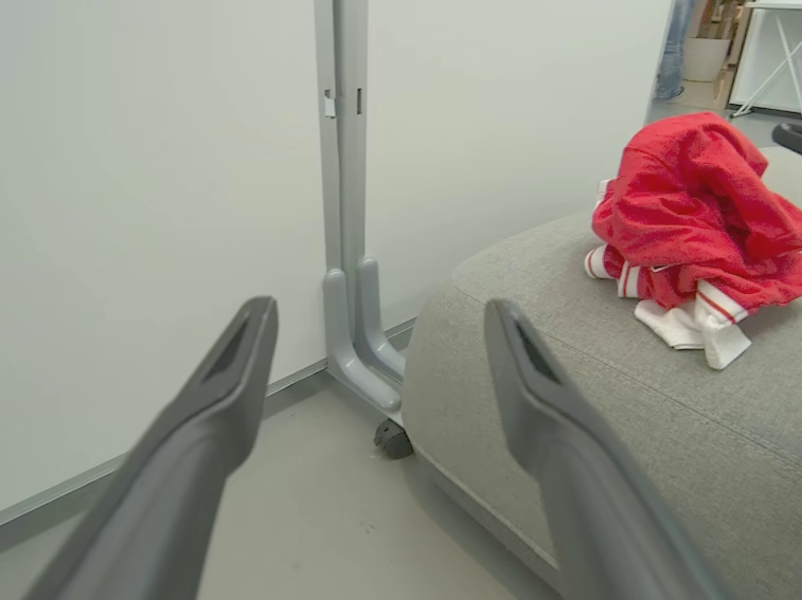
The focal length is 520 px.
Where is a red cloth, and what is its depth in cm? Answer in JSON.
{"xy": [692, 216], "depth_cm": 42.1}
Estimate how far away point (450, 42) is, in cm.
76.4
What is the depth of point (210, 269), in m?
0.640
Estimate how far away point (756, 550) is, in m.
0.340
